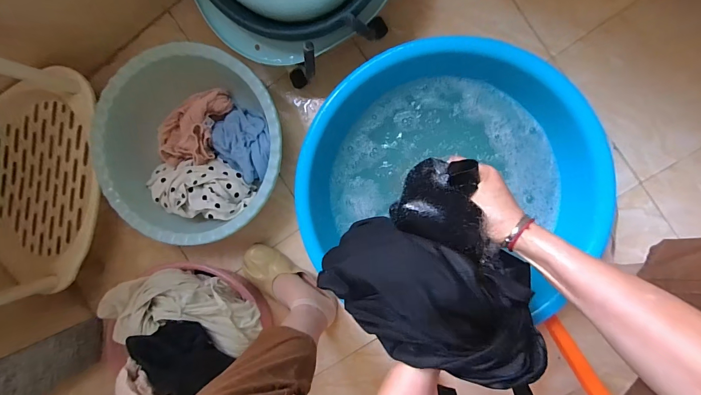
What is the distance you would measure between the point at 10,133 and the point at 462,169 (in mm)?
943

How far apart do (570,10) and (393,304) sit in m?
0.693

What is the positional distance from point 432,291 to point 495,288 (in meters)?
0.070

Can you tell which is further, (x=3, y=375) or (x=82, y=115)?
(x=82, y=115)

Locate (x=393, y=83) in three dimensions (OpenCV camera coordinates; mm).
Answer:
(81, -213, 633)

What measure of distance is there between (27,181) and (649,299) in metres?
1.101

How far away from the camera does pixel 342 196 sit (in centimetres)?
68.0

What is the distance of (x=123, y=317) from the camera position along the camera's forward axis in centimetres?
61.6

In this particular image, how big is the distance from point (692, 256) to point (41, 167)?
1.160m

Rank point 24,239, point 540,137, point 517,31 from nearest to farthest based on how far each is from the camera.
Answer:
1. point 540,137
2. point 517,31
3. point 24,239

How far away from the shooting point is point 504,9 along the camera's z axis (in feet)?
2.220

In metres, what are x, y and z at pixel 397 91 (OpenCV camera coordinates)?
(0.089, -0.199, 0.636)

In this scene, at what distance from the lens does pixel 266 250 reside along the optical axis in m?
0.763

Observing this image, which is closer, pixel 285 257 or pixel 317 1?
pixel 317 1

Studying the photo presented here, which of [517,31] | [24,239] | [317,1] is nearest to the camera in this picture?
[317,1]

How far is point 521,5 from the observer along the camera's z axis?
673mm

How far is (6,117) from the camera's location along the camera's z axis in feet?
2.377

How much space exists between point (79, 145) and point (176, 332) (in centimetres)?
47.9

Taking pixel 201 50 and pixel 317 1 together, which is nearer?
pixel 317 1

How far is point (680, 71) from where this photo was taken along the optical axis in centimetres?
64.1

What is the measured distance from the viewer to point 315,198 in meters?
0.607

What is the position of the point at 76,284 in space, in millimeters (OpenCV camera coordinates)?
(-654, 208, 809)

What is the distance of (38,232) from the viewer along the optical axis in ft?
2.521
